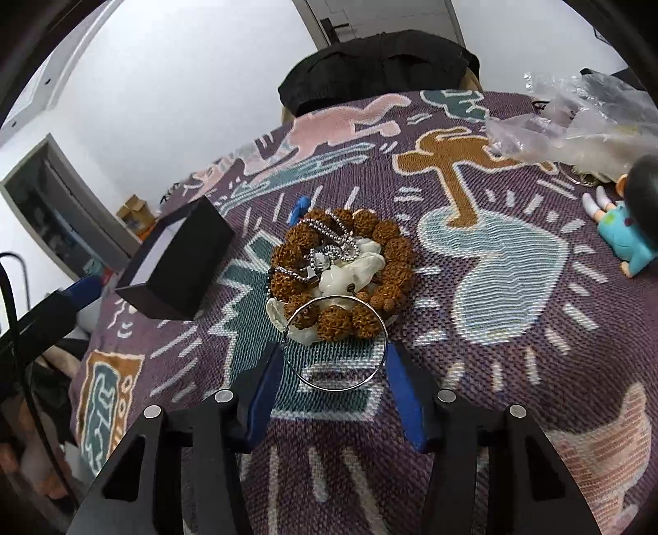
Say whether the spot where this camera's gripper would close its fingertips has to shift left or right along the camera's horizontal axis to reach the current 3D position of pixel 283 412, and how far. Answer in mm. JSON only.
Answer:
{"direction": "left", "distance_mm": 29}

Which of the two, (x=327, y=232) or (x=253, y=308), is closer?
(x=327, y=232)

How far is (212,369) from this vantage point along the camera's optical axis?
167 mm

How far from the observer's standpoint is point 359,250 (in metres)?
0.152

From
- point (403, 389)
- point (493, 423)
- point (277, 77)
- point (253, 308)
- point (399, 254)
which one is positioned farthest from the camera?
point (277, 77)

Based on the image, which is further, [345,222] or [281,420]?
[345,222]

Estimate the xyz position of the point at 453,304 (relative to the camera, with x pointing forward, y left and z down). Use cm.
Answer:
(13.2, -6.8, 1.2)

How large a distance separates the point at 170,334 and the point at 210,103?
179.1 centimetres

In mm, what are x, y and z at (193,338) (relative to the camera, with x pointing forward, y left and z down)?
(195, 123, 48)

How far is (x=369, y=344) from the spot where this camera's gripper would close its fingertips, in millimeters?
21

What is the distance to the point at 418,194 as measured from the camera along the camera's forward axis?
7.83 inches

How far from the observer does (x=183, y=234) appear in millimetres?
204

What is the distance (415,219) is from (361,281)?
8.1 centimetres

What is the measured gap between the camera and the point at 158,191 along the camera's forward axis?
1.831m

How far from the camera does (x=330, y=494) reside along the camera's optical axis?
9.3 centimetres

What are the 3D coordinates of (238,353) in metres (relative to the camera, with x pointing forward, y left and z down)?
(0.168, 0.067, 0.050)

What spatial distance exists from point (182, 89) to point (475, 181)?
1966 millimetres

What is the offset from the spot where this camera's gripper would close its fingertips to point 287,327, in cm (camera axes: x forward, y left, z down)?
(0.7, 2.6, -1.2)

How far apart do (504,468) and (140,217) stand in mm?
2783

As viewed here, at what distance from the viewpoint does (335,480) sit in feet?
0.320

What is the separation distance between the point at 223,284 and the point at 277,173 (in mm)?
195

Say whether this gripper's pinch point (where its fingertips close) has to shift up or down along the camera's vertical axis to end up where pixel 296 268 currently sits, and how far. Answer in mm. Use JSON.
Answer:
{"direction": "up", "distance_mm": 45}

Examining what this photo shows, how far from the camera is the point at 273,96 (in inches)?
50.14

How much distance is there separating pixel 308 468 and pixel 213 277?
19.8cm

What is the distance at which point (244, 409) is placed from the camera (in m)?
0.068

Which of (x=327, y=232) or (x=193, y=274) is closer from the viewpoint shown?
(x=327, y=232)

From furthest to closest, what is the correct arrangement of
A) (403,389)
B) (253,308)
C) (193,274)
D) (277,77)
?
1. (277,77)
2. (193,274)
3. (253,308)
4. (403,389)
